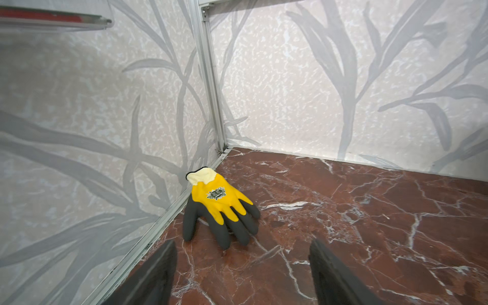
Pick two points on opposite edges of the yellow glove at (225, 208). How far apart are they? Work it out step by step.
Real span ≈ 15.3 cm
Opposite edges: (186, 206), (258, 210)
Span in pixels = √((258 − 186)² + (210 − 206)²) = 72 px
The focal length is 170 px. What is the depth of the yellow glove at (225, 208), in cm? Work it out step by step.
Distance = focal length × real span ÷ span in pixels = 170 × 15.3 ÷ 72 = 36.1 cm
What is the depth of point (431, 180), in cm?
37.9
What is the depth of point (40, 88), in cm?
23.2
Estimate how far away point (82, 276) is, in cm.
29.9
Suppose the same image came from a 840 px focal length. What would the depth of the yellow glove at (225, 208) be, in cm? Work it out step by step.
Distance = focal length × real span ÷ span in pixels = 840 × 15.3 ÷ 72 = 178.5 cm
